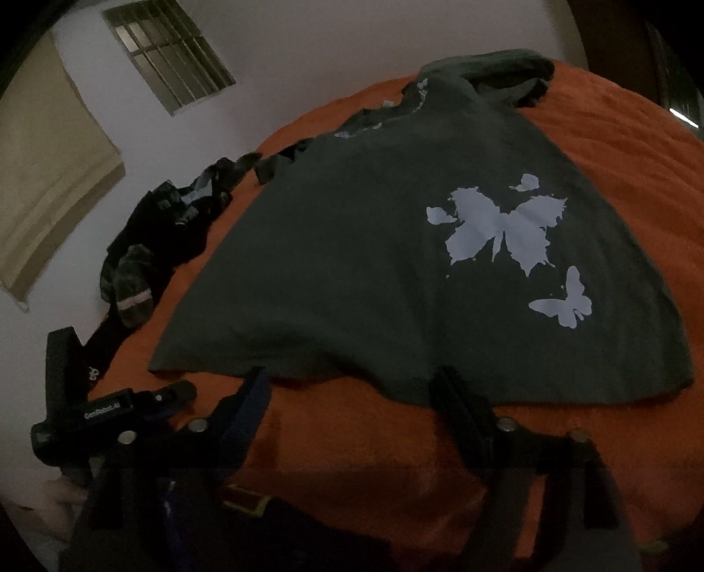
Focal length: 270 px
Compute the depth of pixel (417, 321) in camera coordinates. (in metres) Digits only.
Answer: 0.161
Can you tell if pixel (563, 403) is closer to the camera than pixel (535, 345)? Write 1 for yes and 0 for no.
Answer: 1
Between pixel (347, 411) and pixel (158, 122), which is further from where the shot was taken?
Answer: pixel (158, 122)
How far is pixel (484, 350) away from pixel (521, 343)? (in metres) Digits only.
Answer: 0.021
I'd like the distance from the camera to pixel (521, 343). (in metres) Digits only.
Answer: 0.122
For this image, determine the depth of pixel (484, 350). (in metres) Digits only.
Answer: 0.130
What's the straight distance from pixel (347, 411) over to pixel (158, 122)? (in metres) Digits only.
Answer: 1.301
